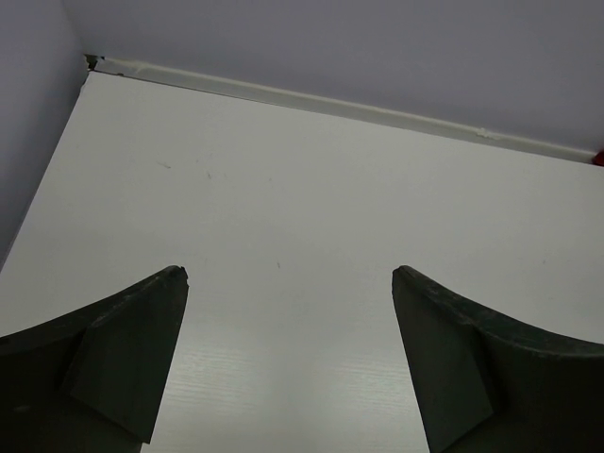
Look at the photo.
what is distance of pixel <474, 206> to the camera
In mm, please. Reply in plain English.
It's 520 mm away.

Tell me the distance from the viewpoint to pixel <413, 235>. In mm, please. Reply in plain English.
479 mm.

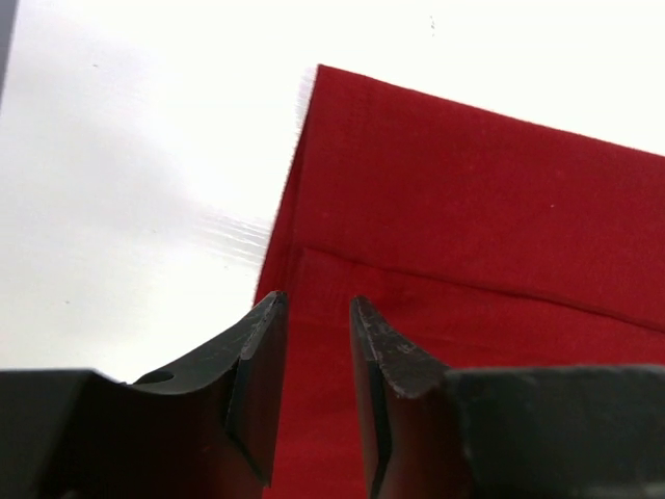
what is distance of pixel <314, 20> to the camera
In mm, please. Reply in plain English.
It's 186 mm away.

Tell me the distance from the viewpoint to pixel <589, 19>. In mm, please. Reply in plain English.
187 mm.

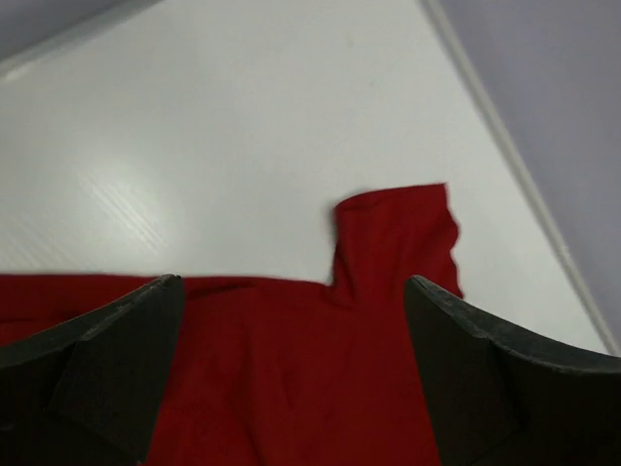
what is distance of pixel <541, 396> to the camera
In mm, please. Reply in plain English.
It's 62 mm away.

Tell me the distance from the viewpoint to pixel <607, 85>. In mm, please. Reply in plain English.
467 mm.

